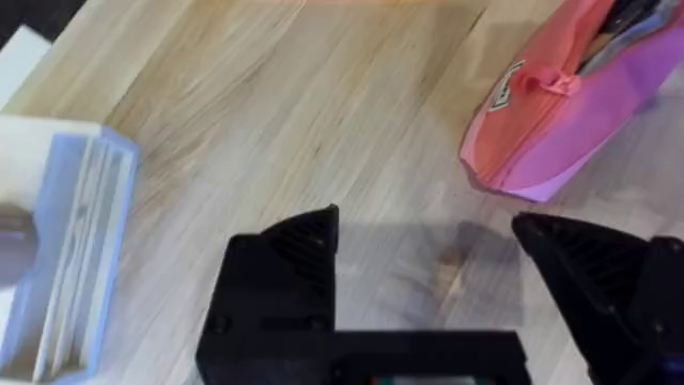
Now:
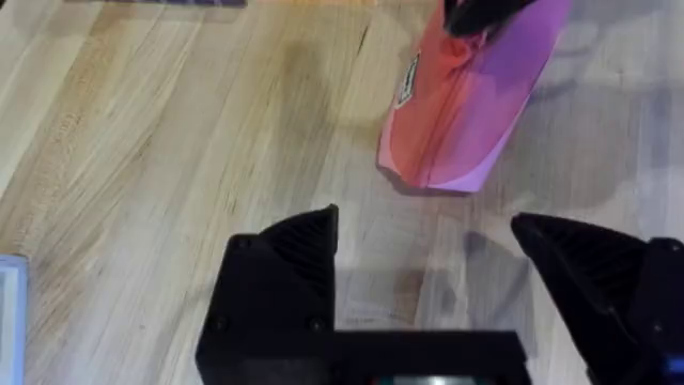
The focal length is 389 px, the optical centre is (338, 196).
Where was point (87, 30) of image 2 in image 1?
out of view
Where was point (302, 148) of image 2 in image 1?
[391, 112]
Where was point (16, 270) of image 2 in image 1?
[132, 153]
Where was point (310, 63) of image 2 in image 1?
[419, 33]
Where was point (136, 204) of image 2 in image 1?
[236, 124]
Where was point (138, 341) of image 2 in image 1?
[215, 239]
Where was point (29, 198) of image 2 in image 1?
[150, 95]
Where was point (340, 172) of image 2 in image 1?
[419, 143]
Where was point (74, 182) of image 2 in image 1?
[188, 91]
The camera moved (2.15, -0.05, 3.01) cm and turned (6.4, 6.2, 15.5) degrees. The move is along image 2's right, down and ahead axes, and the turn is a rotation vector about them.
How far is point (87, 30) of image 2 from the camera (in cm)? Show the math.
Match in image 1: out of view, so can't triangulate
Depth by eye ≈ 34.0 cm
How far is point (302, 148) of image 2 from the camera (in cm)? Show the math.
Match in image 1: (391, 112)
Lens distortion: small
Without the rotation = (391, 112) rotated by (-6.4, -6.2, -15.5) degrees = (331, 151)
Parallax in x = 331 − 302 = 29 px
Pixels from centre = 331 − 338 = -7 px
Depth = (focal length × move right − pixels from centre × move ahead) / parallax = (389 × 2.15 − (-7) × 3.01) / 29 = (836.35 − (-21.07)) / 29 = 857.42 / 29 = 29.6 cm
